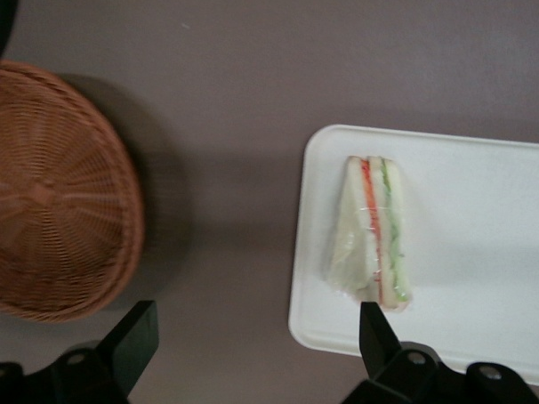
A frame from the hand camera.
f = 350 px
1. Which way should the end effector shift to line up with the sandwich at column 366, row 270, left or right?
right
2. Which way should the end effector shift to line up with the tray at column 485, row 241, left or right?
right
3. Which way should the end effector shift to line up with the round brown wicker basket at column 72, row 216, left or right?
left
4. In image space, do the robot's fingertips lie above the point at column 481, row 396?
yes
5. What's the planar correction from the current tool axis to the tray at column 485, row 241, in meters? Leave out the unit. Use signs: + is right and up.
0.221, -0.029
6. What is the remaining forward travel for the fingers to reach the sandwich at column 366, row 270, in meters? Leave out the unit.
0.207
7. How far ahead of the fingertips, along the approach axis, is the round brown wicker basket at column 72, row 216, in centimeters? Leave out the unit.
24.6
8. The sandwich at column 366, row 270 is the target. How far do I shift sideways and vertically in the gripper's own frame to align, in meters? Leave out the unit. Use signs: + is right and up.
0.101, -0.065
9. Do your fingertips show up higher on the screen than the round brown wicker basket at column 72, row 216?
no
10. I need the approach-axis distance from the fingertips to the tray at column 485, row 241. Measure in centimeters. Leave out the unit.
19.3
